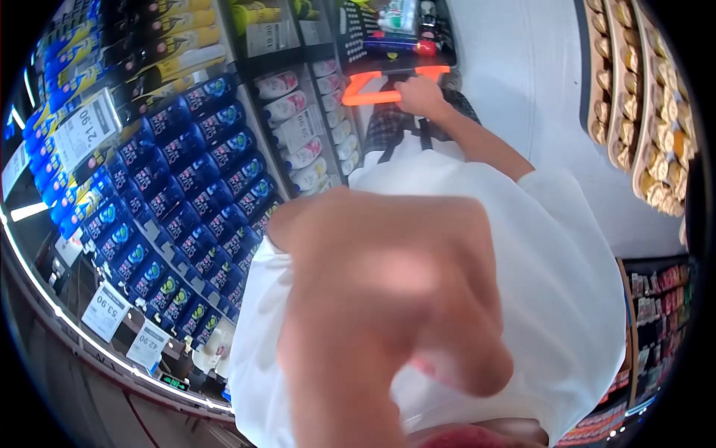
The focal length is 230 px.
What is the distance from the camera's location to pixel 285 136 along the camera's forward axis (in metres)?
0.84

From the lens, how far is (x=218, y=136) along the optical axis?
559 mm

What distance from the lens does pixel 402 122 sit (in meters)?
0.63

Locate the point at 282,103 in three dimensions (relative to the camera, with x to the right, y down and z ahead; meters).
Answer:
(-0.270, -0.416, 0.799)

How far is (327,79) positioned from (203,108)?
68.7cm

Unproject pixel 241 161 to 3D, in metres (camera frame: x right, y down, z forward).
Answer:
(-0.331, -0.148, 0.631)

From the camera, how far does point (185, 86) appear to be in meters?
0.48

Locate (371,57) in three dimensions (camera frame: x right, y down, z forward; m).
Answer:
(0.080, -0.614, 0.774)

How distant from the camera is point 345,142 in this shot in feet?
4.17

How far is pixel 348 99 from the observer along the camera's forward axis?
0.53 meters

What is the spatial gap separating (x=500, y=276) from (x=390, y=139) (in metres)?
0.51

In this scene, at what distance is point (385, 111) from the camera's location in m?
0.67

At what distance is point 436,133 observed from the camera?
0.49 m

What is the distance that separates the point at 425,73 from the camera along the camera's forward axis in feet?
1.81
